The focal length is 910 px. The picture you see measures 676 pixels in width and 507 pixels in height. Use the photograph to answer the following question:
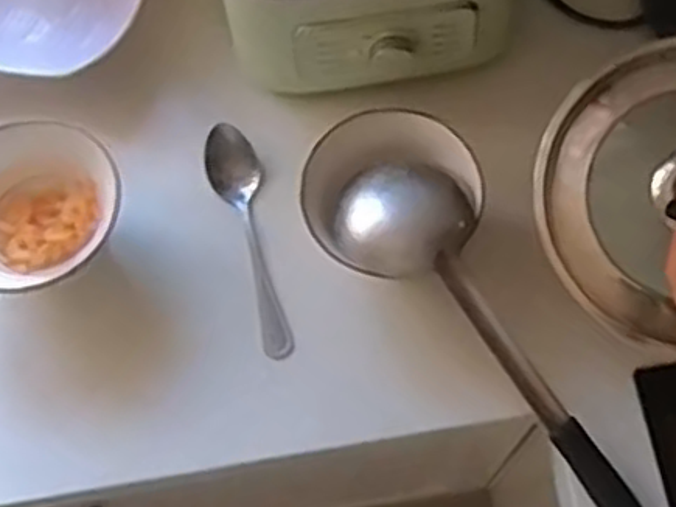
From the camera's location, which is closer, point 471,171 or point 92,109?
point 471,171

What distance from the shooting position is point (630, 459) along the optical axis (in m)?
0.598

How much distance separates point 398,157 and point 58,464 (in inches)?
11.94

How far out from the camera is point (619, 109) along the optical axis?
1.933 ft

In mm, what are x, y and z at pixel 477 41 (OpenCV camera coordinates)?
(106, -161, 679)

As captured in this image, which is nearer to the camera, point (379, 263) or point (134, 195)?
point (379, 263)

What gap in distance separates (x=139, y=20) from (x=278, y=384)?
0.959 feet

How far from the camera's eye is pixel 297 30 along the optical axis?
25.61 inches

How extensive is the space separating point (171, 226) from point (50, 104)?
131mm

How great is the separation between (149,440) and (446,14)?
0.362m

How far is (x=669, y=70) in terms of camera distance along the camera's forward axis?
58.0cm

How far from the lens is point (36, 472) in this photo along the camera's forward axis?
2.069 ft

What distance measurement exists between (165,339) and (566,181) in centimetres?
29.9

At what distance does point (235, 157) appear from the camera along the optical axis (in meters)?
0.671

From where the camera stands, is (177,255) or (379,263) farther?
(177,255)

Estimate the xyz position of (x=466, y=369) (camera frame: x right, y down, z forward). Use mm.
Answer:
(90, 80, 634)

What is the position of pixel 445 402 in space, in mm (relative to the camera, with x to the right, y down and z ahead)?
(74, 102, 631)

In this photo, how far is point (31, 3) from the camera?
73.4 centimetres

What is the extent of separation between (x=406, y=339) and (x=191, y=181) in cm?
19.9

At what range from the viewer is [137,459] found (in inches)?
24.81

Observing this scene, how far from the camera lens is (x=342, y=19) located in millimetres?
646
